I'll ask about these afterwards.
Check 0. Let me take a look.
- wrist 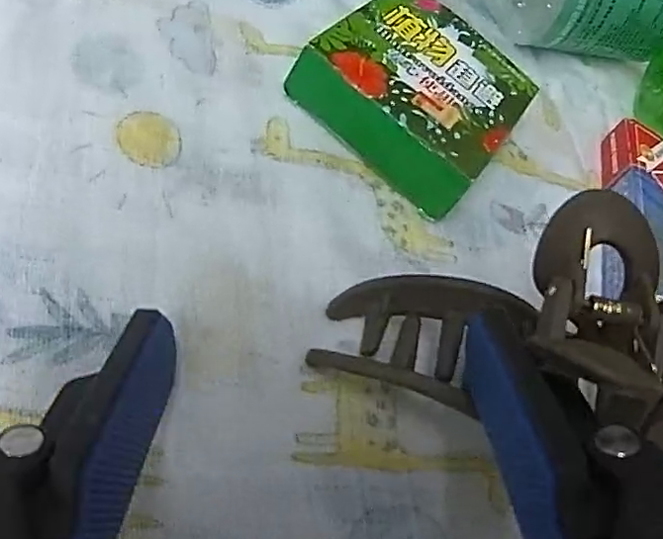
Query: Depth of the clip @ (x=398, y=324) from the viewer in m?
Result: 0.141
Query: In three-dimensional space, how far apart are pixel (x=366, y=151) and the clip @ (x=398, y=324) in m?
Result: 0.050
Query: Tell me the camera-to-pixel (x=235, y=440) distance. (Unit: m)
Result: 0.120
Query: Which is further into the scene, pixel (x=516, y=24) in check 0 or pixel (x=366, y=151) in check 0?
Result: pixel (x=516, y=24) in check 0
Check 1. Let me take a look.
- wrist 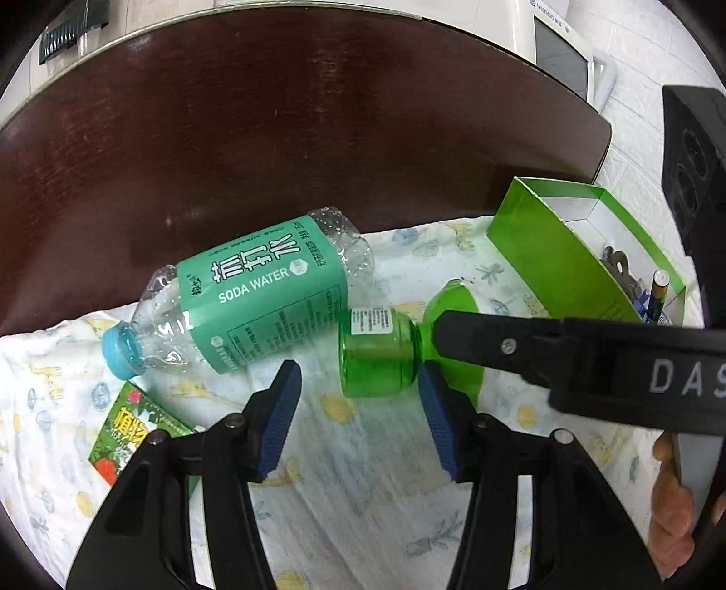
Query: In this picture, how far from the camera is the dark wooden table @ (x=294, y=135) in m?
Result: 0.118
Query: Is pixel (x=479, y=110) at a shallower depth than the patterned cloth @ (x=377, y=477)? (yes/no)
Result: No.
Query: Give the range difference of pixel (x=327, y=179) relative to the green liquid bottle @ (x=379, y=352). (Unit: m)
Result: 0.033
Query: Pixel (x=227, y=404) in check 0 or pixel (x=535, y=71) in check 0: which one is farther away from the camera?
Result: pixel (x=535, y=71) in check 0
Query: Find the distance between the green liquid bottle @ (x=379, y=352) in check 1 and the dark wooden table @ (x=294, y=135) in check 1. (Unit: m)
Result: 0.110
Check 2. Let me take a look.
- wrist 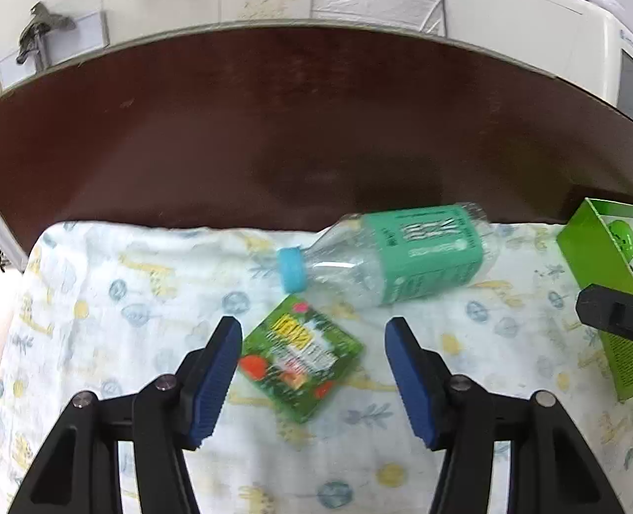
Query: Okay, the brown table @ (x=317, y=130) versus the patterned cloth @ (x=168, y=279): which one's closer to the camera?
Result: brown table
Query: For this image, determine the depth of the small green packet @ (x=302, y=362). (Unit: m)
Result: 0.168
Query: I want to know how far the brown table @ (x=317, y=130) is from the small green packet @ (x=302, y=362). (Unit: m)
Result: 0.137
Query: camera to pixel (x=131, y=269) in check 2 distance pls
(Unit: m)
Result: 0.218
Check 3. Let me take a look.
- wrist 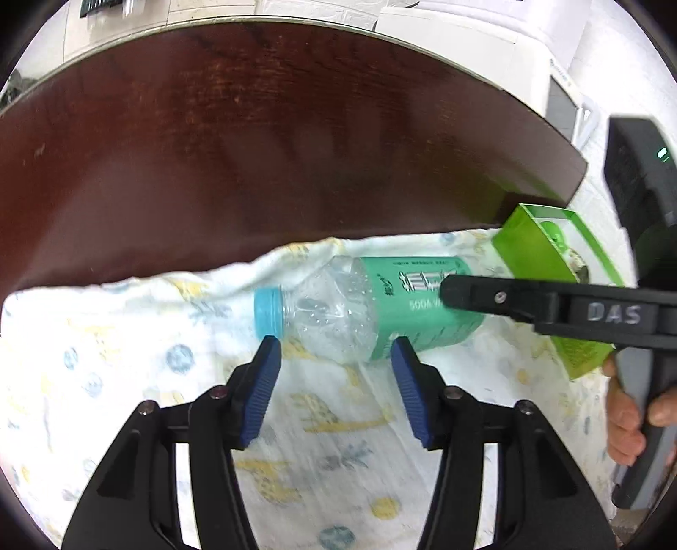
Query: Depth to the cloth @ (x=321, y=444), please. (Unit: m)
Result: 0.127
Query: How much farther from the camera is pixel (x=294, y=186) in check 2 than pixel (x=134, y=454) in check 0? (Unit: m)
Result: 0.107
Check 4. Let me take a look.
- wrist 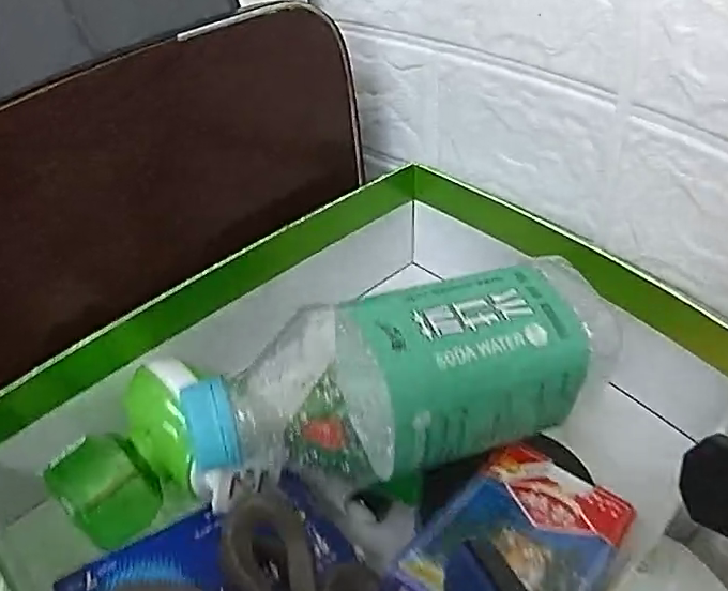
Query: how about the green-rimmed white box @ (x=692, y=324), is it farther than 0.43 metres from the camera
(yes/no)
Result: No.
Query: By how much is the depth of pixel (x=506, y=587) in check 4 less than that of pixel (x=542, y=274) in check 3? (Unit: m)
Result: 0.127
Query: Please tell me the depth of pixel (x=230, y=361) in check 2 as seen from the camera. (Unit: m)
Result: 0.100
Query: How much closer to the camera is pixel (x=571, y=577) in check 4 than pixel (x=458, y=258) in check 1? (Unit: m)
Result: 0.031
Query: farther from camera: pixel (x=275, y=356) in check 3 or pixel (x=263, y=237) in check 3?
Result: pixel (x=263, y=237) in check 3
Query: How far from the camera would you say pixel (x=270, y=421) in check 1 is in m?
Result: 0.079
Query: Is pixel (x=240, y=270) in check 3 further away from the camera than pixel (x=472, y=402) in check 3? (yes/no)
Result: Yes.
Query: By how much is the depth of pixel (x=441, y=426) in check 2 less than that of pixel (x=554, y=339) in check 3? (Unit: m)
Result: 0.147
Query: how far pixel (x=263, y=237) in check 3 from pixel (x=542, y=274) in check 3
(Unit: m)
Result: 0.278
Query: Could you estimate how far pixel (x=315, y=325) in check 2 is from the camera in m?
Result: 0.182
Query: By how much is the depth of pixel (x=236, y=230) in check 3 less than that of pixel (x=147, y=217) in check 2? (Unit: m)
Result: 0.059
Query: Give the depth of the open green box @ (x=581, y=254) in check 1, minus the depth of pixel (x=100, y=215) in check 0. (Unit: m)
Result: 0.023
